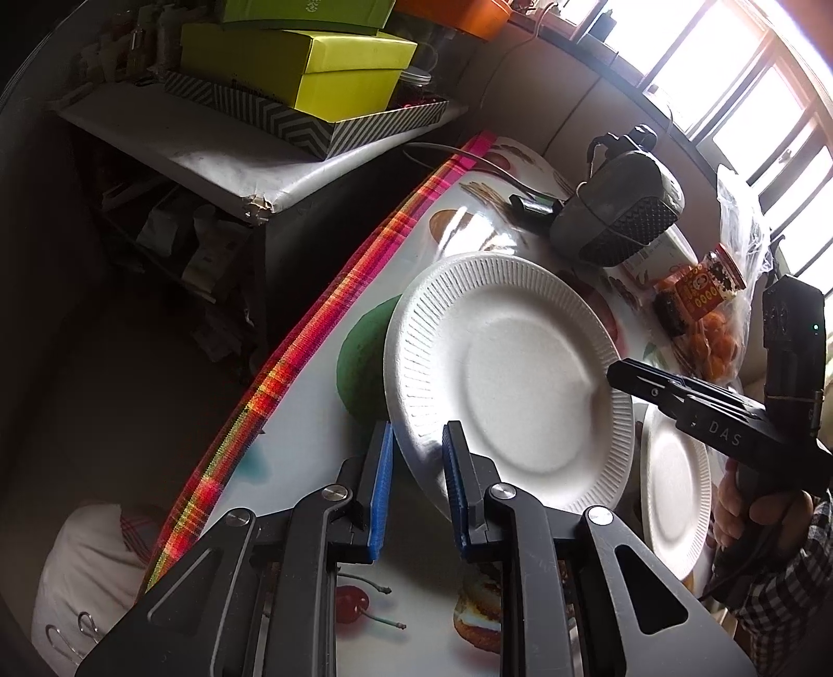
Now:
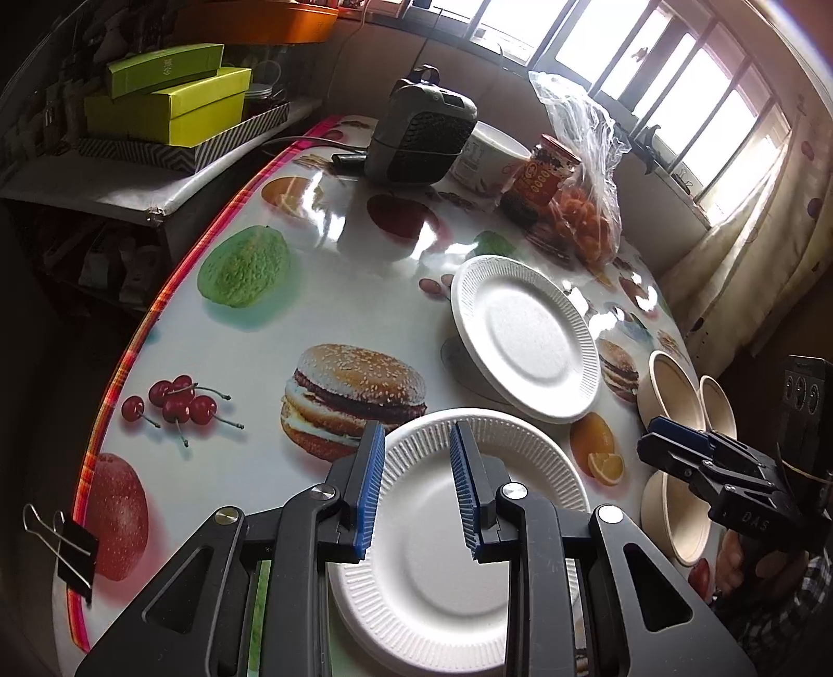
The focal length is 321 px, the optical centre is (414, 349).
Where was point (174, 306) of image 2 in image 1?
[294, 417]
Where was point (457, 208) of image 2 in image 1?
[626, 304]
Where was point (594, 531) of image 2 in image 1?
on the gripper
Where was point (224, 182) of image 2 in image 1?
[352, 178]
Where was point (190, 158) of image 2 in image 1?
[324, 137]
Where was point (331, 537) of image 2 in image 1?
on the gripper
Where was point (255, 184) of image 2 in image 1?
[418, 208]
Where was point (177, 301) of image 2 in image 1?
[300, 407]
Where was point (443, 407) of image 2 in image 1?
hidden
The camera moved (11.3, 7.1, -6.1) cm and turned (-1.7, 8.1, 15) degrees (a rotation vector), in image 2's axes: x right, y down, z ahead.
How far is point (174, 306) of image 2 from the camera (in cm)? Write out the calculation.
Same point in image 1: (294, 417)
Lens distortion: too large to triangulate
Depth by eye ≈ 18.3 cm
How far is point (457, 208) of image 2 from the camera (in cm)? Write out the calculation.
Same point in image 1: (626, 304)
Lens distortion: too large to triangulate
Depth by eye ≈ 38.0 cm
